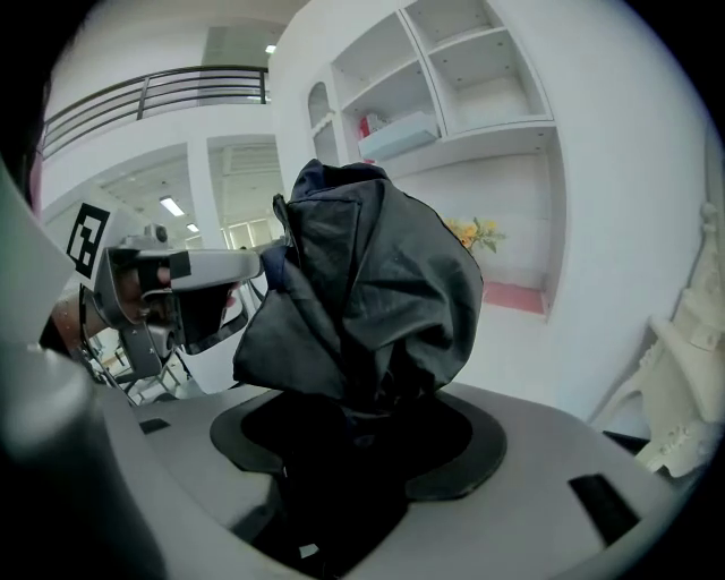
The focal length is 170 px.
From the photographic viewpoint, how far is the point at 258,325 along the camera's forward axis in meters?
0.08

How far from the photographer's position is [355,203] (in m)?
0.07

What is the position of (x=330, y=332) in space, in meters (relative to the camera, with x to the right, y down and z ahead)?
(-0.015, 0.020, 0.077)

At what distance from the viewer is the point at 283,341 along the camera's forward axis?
0.07m

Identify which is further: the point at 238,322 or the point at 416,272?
the point at 238,322

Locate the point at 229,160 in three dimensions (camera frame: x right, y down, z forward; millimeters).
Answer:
(-1661, -1625, 1514)

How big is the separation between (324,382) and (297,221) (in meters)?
0.08

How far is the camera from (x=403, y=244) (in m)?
0.07

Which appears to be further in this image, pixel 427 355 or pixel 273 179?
pixel 273 179

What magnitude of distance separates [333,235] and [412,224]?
0.124ft

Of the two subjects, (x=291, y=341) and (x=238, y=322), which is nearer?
(x=291, y=341)

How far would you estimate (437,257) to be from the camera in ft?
0.25

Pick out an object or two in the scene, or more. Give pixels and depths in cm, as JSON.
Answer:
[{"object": "umbrella", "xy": [363, 289], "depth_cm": 7.4}]

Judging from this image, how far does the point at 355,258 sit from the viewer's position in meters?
0.08

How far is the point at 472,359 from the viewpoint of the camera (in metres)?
0.32

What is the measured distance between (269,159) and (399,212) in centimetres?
280.9

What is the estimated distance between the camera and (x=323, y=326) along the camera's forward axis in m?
0.08

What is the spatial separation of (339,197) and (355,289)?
4.5 centimetres
